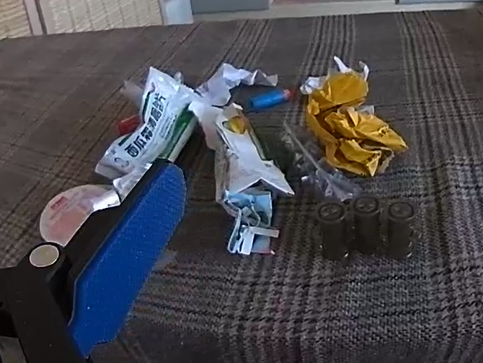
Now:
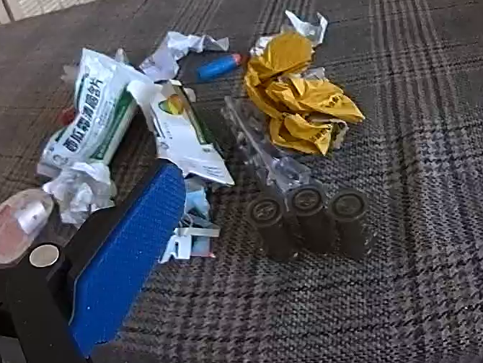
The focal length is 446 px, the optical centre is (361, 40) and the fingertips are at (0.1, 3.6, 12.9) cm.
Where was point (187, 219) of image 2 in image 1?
[248, 221]
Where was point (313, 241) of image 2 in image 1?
[363, 244]
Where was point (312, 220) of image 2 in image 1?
[369, 221]
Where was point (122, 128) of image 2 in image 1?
[182, 141]
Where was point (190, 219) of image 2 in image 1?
[251, 221]
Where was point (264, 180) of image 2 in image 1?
[321, 192]
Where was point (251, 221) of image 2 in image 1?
[307, 225]
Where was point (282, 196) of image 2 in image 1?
[344, 201]
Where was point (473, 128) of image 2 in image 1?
out of view
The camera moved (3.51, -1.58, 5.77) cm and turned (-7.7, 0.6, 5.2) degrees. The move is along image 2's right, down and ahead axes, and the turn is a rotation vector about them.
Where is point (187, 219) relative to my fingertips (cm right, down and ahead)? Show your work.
In image 1: (248, 221)
Lens distortion: too large to triangulate
Depth by eye ≈ 22.9 cm
Right of the camera ≈ -10.1 cm
Down from the camera ≈ 10.4 cm
Offset = (right, down, depth) - fingertips = (-10.1, 10.4, 22.9) - (0.1, 3.6, 12.9) = (-10.2, 6.8, 10.0) cm
Would the fingertips close on that exact spot? no
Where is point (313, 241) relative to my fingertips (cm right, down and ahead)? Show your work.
In image 1: (363, 244)
Lens distortion: noticeable, but triangulation still works here
With the camera's turn undone = (363, 244) rotated by (7.7, -0.6, -5.2) degrees = (373, 175)
Parallax in y = 175 - 241 = -66 px
Pixels from centre = 175 - 40 = 135 px
Depth = (focal length × move down - pixels from centre × move ahead) / parallax = (446 × (-1.58) - 135 × 5.77) / (-66) = (-704.68 - 778.95) / (-66) = -1483.63 / (-66) = 22.5 cm
Right of the camera ≈ -2.6 cm
Down from the camera ≈ 10.9 cm
Offset = (right, down, depth) - fingertips = (-2.6, 10.9, 22.5) - (0.1, 3.6, 12.9) = (-2.7, 7.3, 9.6) cm
Would the fingertips close on that exact spot? no
